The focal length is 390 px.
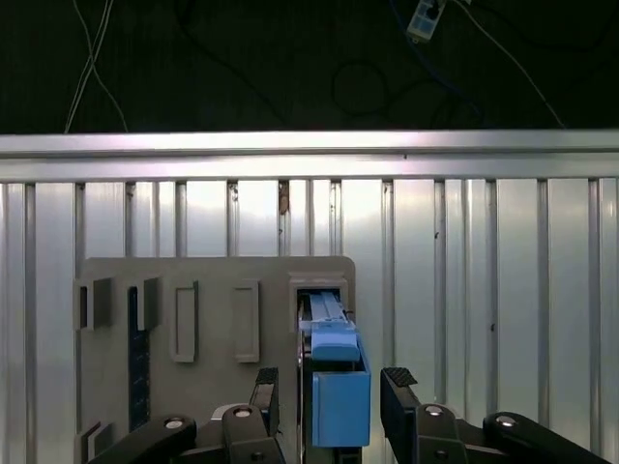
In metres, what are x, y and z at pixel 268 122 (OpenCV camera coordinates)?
(-0.113, -0.333, 1.122)

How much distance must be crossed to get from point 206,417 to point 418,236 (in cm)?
21.0

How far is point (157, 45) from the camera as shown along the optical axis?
1.127 m

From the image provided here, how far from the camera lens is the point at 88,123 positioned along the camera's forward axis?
3.712ft

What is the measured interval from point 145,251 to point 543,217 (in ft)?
1.010

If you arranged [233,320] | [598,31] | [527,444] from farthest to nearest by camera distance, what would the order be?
[598,31]
[233,320]
[527,444]

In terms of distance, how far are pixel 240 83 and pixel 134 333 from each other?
1.002 meters

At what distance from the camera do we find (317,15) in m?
1.117

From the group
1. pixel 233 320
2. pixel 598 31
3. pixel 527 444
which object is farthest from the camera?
pixel 598 31

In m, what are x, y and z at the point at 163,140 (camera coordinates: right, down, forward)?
(-0.111, -0.074, 0.296)

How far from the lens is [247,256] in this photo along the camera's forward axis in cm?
28.8

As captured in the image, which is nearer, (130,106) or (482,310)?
(482,310)

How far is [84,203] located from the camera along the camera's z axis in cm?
30.1

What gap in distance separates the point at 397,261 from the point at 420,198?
51mm

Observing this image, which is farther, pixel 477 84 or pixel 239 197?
pixel 477 84

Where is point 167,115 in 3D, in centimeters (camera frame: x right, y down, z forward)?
(-41.1, -35.6, 112.6)

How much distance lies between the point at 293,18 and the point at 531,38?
0.700m

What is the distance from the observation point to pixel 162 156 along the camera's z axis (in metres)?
0.299

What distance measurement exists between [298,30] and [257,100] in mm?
237

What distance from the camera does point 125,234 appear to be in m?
0.296

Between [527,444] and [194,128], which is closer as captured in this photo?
[527,444]

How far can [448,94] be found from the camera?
3.661 feet

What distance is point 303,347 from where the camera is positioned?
0.494 feet
